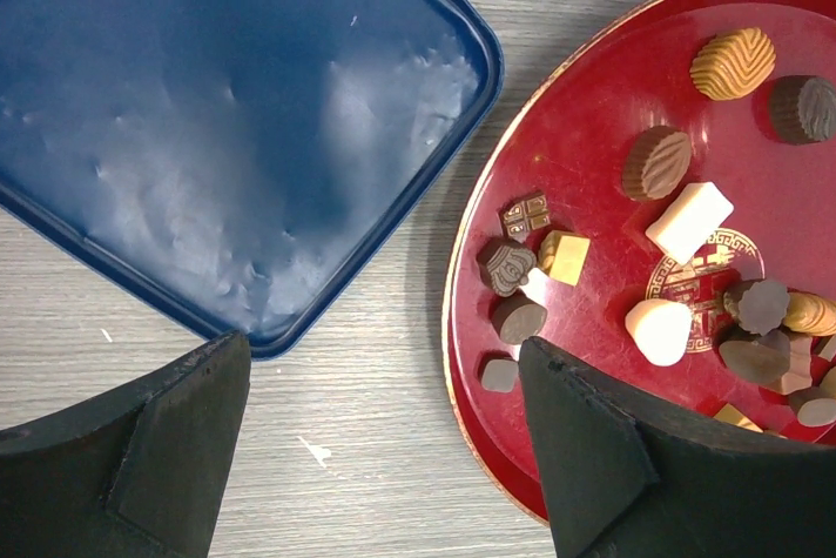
Query: Report the distance the red plate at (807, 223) lies ahead of the fingertips along the gripper's heading. (Unit: inches)
Result: 4.6
Query: What's the distance from my viewpoint to the chocolate at (803, 105)? (Unit: inches)
Result: 9.3
Query: Fingertips: closer than 3 inches to the blue lid?
Result: Nope.
Query: How far sideways must you move the gripper to be aligned with the red plate? (Unit: inches) Count right as positive.
Result: 8.9
Query: How far to the side of the end effector does the chocolate at (803, 105) lie? (Unit: inches) Count right as positive.
Result: 7.7
